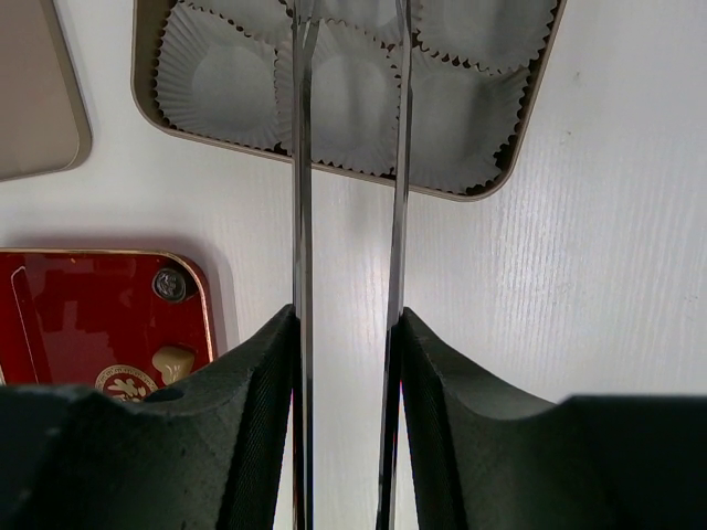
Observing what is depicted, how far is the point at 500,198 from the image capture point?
0.25 metres

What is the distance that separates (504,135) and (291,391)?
0.538 ft

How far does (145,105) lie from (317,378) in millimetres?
196

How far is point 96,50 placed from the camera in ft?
0.83

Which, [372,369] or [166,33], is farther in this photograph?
[372,369]

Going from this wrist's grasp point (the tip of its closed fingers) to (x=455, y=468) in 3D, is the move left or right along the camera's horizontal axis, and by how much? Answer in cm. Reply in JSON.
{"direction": "right", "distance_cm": 1.7}

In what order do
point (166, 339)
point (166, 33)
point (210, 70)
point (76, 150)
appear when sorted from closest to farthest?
point (166, 33) → point (210, 70) → point (76, 150) → point (166, 339)

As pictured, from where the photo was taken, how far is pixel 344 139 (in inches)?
9.69

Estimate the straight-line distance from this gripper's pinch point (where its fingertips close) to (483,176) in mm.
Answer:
117

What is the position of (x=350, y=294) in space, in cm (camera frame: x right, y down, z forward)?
(-0.3, 1.9, 27.8)

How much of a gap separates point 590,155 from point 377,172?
11.9cm

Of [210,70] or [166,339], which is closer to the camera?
[210,70]

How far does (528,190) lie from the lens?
24.5 centimetres

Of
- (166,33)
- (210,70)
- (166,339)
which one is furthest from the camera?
(166,339)

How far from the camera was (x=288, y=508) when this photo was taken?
33.4 centimetres

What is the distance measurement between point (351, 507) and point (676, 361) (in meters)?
0.24

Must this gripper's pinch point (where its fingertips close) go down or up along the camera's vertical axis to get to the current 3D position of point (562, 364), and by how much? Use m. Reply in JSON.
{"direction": "down", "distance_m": 0.046}

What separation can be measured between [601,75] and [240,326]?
0.855ft

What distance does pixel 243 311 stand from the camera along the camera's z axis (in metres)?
0.29

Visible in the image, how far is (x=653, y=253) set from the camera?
0.25 m

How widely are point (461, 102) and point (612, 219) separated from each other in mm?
109

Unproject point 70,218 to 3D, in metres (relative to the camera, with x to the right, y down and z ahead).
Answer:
(-0.192, -0.031, 0.288)

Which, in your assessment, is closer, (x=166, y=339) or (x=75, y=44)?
(x=75, y=44)

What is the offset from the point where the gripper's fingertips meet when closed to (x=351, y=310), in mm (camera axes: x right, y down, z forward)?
(1, 12, 132)

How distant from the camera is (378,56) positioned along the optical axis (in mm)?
216

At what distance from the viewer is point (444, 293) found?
0.884 ft

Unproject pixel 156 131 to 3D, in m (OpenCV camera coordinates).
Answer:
(-0.122, -0.081, 0.264)
